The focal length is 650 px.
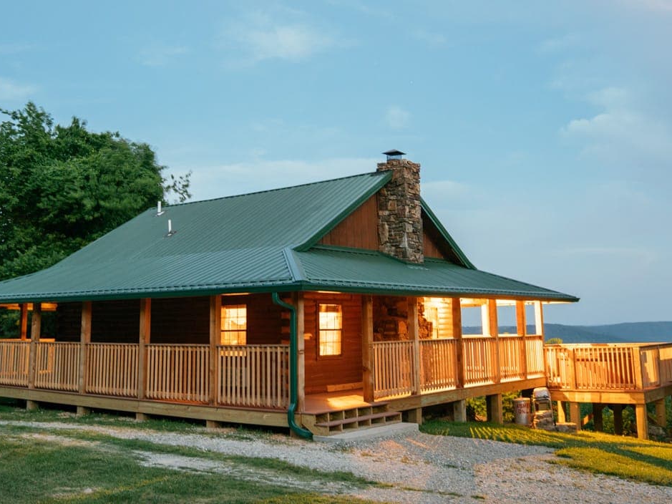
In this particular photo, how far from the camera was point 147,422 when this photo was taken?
1267cm

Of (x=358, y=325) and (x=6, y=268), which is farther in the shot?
(x=6, y=268)

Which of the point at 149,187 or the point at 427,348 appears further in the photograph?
the point at 149,187

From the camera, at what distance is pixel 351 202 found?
15.6 m

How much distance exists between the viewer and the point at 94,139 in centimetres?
2896

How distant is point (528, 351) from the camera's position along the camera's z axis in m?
17.5

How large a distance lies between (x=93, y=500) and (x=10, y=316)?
21220 mm

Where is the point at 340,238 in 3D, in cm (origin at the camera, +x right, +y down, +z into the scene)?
(10, -33, 1539)

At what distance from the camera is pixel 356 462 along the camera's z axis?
9095 mm

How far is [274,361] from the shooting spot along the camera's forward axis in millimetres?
11452

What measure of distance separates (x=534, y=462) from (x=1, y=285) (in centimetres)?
1508

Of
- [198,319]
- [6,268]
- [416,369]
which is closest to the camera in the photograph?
[416,369]

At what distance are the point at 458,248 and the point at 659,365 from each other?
600 centimetres

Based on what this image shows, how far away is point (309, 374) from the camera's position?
1455 centimetres

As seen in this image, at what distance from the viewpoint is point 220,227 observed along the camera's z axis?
17.5m

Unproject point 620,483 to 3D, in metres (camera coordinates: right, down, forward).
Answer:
(3.63, 2.96, 8.45)

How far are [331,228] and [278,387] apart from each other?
4541 millimetres

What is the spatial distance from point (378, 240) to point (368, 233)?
1.52 feet

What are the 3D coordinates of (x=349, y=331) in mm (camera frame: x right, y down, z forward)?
(330, 1952, 15989)

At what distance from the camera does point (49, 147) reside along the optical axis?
89.9 ft

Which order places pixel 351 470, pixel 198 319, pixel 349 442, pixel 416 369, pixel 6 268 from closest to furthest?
pixel 351 470 < pixel 349 442 < pixel 416 369 < pixel 198 319 < pixel 6 268

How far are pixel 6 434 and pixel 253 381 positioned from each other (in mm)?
4308

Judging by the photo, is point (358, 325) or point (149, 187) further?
point (149, 187)
